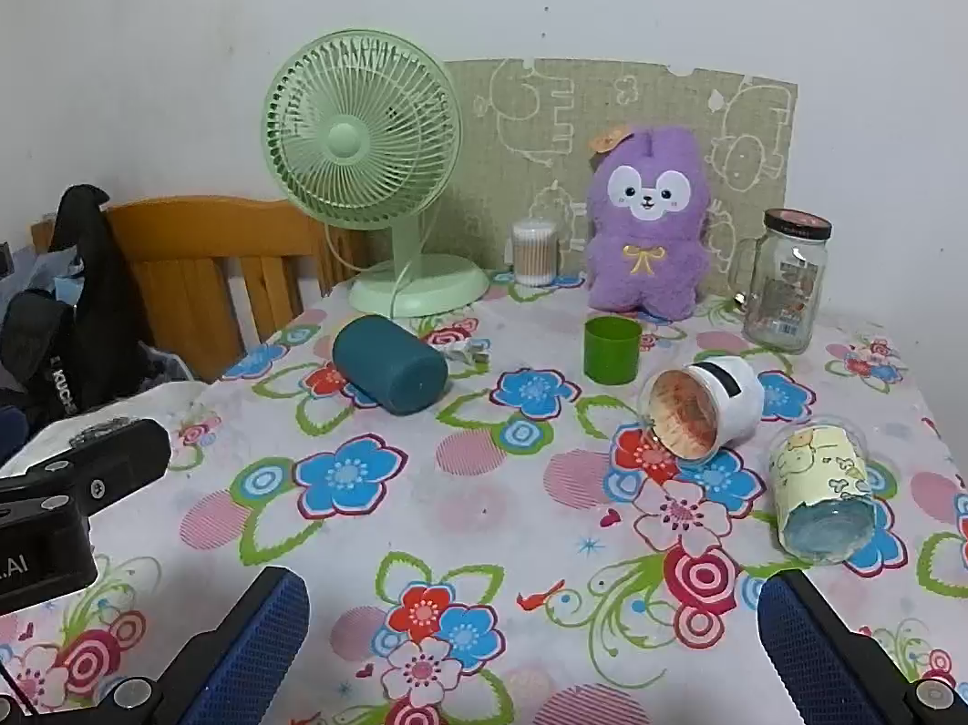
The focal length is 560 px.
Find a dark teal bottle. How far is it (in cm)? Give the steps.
Location: (391, 364)
Edge pixels: (368, 399), (411, 333)
Size in the image = √((411 - 368)² + (399 - 333)²) = 79 px
True size ≈ 6.7 cm
Distance from the camera = focal length · true size / size in the image = 560 · 6.7 / 79 = 47.5 cm
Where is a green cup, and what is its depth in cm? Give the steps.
Location: (612, 351)
Edge pixels: (583, 350), (640, 350)
Size in the image = 640 - 583 = 57 px
True size ≈ 5.0 cm
Distance from the camera = focal length · true size / size in the image = 560 · 5.0 / 57 = 49.1 cm
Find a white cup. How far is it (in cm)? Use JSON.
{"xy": [701, 405], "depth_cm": 39.6}
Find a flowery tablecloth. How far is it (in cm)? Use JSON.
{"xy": [446, 524], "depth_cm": 36.1}
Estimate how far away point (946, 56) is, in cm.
42.8
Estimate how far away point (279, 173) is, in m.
0.524
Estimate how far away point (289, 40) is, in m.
0.620
